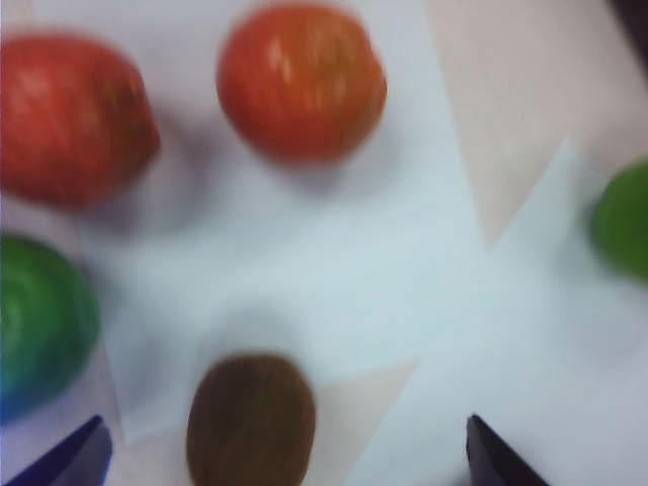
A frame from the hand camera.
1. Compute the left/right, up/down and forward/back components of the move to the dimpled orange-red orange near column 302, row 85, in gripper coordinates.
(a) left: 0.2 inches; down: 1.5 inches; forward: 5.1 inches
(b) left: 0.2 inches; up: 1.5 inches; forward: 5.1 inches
b
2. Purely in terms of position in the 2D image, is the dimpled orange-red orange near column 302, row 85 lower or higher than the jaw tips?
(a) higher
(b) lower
a
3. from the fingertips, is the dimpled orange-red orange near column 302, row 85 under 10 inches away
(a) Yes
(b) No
a
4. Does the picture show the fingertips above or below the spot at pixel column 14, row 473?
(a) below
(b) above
b
